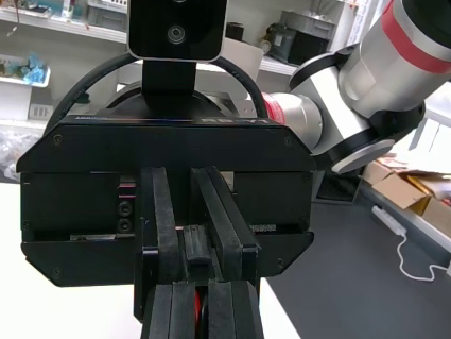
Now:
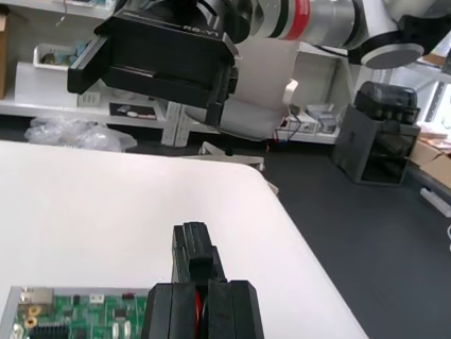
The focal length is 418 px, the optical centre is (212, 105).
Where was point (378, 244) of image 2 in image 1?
[333, 265]
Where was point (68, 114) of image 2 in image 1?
[18, 128]
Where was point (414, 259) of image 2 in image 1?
[367, 280]
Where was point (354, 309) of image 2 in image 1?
[311, 335]
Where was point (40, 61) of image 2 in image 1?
out of view
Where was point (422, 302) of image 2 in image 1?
[376, 324]
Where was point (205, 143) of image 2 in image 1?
hidden
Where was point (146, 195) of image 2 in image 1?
hidden
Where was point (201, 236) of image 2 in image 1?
on the gripper
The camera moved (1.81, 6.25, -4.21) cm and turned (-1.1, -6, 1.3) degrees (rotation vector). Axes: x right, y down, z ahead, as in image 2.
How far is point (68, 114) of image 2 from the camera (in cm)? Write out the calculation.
In image 1: (18, 128)
Lens distortion: small
Without the rotation = (18, 128) rotated by (1.1, 6, -1.3) degrees = (70, 123)
Disparity in y = 123 − 114 = 9 px, too small to triangulate
Depth by eye ≈ 277.4 cm
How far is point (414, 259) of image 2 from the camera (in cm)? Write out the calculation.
In image 1: (367, 280)
Lens distortion: small
Without the rotation = (367, 280) rotated by (1.1, 6, -1.3) degrees = (422, 274)
Disparity in y = 274 − 259 = 15 px
Pixels from centre = 274 − 105 = 169 px
Depth = (focal length × move down − pixels from centre × move ahead) / disparity = (418 × 6.25 − 169 × (-4.21)) / 15 = (2612.5 − (-711.49)) / 15 = 3323.99 / 15 = 221.6 cm
